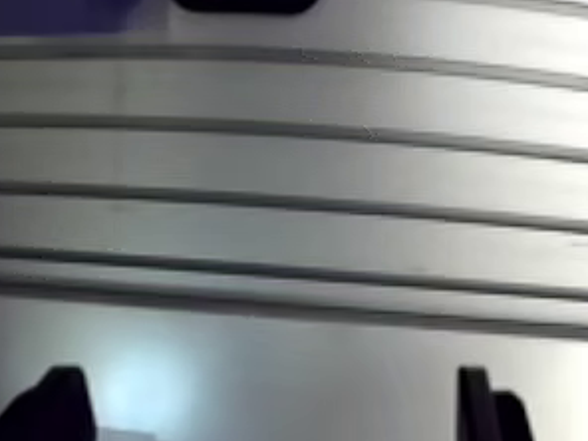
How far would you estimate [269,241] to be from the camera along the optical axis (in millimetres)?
535

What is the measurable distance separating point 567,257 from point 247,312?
0.23 m

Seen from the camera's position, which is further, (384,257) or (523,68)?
(384,257)

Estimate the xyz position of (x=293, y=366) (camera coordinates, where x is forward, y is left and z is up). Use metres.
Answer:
(0.547, 0.001, -0.106)

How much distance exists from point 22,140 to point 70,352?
163 mm

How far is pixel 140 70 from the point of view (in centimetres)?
51.8

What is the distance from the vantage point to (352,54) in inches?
19.78

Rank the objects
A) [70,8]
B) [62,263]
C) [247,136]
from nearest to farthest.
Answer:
[70,8] < [247,136] < [62,263]

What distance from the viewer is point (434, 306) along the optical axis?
53.2 centimetres

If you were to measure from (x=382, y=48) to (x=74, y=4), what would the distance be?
7.91 inches

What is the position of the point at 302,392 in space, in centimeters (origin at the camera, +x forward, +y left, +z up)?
(55.1, -0.6, -12.6)

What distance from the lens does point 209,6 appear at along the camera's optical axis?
491 mm

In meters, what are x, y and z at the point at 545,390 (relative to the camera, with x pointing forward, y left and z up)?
(0.527, -0.183, -0.124)

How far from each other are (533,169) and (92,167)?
12.22 inches

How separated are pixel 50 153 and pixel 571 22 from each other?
0.38 m

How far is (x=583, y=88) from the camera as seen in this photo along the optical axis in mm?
489

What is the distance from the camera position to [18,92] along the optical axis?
53.1 cm

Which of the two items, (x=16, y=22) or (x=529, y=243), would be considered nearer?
(x=16, y=22)

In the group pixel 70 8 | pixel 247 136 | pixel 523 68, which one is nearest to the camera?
pixel 70 8

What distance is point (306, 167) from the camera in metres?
0.52

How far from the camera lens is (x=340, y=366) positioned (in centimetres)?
54.3

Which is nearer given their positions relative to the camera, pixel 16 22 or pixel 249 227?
pixel 16 22

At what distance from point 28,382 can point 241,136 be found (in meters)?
0.26
